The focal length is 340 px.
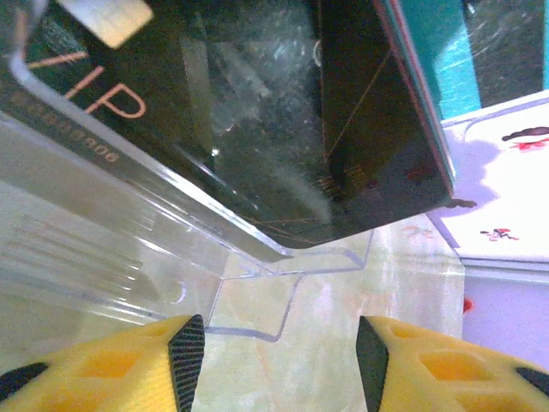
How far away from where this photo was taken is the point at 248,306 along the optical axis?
13.4 centimetres

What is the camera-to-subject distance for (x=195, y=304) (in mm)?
113

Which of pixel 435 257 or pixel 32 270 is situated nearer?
pixel 32 270

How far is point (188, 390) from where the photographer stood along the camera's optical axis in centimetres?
8.3

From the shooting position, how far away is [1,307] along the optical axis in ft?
0.236

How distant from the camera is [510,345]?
568mm

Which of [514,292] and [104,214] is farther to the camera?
[514,292]

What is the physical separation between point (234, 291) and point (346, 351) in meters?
0.109

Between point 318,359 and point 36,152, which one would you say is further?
point 318,359

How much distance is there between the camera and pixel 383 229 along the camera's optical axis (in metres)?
0.255

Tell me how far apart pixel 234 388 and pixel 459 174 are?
282 millimetres

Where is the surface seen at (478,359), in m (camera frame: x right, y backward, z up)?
(0.041, -0.066, -0.031)

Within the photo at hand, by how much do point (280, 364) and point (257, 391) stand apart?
0.65 inches

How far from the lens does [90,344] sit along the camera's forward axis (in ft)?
0.235

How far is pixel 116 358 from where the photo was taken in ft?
0.229

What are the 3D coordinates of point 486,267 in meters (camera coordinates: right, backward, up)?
(0.389, -0.611, -0.113)

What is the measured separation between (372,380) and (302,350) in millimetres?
89
